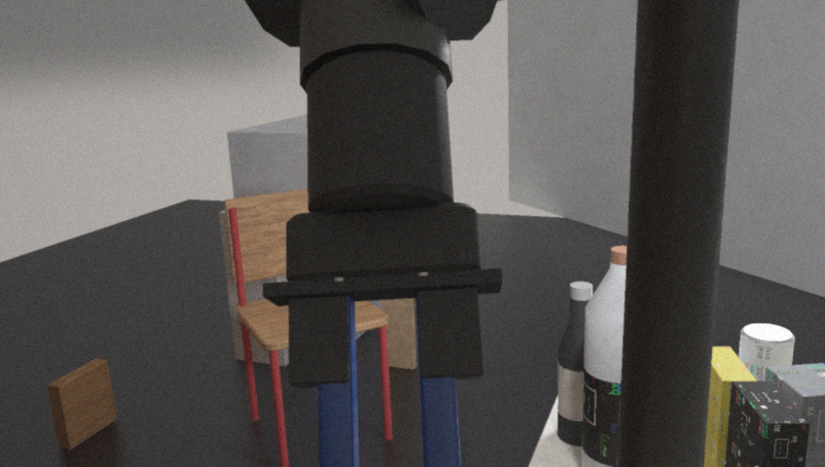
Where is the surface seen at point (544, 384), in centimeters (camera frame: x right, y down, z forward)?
(53.0, 60.8, 290.5)

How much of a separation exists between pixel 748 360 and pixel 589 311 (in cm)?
38.1

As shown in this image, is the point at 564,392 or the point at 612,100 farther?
the point at 612,100

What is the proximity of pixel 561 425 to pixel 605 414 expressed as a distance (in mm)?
153

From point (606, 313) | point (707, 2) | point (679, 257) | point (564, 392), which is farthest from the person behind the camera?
point (564, 392)

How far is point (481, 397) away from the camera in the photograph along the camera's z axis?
9.268 feet

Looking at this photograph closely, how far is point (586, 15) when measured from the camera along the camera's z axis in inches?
195.70

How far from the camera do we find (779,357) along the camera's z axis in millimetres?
1081

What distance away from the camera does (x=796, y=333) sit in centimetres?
328.5

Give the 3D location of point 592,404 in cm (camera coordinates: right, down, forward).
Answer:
(22.6, 21.3, 90.3)

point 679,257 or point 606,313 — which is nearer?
point 679,257

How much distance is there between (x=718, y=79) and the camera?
49.9 centimetres

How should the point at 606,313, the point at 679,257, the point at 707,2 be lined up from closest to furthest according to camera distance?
the point at 707,2
the point at 679,257
the point at 606,313

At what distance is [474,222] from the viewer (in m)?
0.295

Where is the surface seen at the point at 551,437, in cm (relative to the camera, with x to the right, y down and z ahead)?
(20.2, 29.6, 105.1)

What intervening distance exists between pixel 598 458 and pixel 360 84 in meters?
0.757

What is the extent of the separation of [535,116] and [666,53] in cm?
528.5

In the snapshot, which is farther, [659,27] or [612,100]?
[612,100]

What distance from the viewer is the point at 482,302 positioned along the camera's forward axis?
383.9 cm

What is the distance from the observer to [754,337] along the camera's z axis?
3.590 feet

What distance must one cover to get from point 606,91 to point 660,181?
4.625 metres

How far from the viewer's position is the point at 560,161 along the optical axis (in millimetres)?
5468

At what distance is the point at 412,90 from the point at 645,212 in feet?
0.983
